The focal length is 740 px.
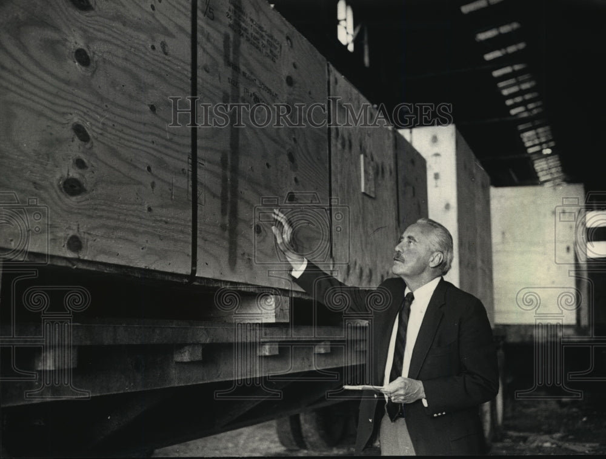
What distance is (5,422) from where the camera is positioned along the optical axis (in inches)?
111

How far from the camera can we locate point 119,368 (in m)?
2.34

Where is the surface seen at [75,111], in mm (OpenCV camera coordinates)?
(-666, -344, 2178)

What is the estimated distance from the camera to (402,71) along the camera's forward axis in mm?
11812

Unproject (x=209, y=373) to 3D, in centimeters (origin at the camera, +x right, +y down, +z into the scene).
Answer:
(-37, 57, 292)

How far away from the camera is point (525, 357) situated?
14.4m

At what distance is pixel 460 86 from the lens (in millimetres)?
13273

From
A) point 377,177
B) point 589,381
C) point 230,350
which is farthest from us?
point 589,381

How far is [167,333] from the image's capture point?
2494mm

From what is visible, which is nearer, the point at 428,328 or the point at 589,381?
the point at 428,328

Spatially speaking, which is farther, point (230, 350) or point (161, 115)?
point (230, 350)

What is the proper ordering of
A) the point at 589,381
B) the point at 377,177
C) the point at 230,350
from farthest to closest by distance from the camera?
the point at 589,381
the point at 377,177
the point at 230,350

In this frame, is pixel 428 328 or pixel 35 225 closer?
pixel 35 225

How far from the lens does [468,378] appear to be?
9.81 ft

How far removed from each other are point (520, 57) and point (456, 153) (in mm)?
6423

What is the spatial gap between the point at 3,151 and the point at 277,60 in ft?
5.95

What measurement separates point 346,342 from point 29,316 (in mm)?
2189

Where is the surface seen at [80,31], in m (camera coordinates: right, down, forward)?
(-0.66, -0.59, 2.21)

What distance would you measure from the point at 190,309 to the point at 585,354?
35.5 feet

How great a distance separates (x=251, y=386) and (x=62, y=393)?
204 centimetres

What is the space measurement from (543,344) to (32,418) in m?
8.90

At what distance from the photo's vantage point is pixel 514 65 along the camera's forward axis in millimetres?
13172

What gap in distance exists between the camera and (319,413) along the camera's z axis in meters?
7.92
